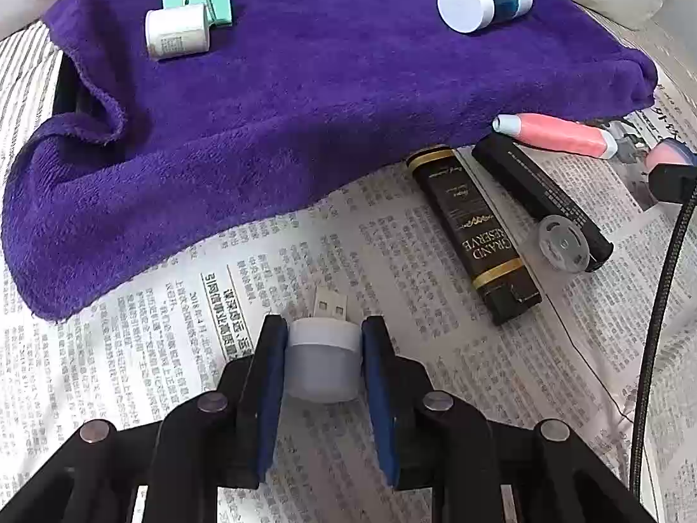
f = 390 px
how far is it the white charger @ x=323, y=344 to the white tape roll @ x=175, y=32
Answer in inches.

Around 6.5in.

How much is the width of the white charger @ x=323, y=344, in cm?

Around 2.1cm, I'd say.

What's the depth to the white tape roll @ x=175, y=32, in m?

About 0.170m from the camera.

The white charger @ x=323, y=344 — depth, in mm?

That's 105mm.

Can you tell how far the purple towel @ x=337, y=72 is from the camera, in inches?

Close to 7.3in.

